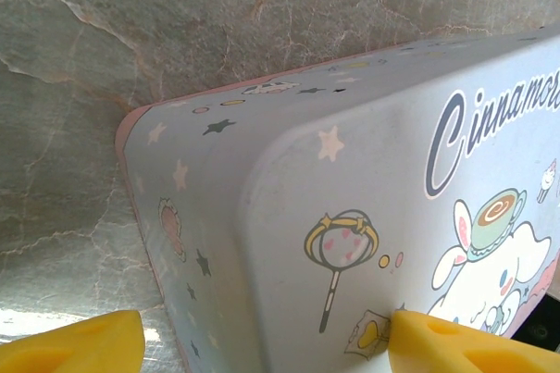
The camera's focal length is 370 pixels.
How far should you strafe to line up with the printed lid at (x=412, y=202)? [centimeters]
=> Right 3.3 cm
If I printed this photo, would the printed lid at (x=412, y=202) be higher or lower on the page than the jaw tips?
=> Higher
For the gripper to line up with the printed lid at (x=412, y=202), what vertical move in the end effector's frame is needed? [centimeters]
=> Up 3.5 cm
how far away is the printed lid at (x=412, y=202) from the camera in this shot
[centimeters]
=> 8.1 cm
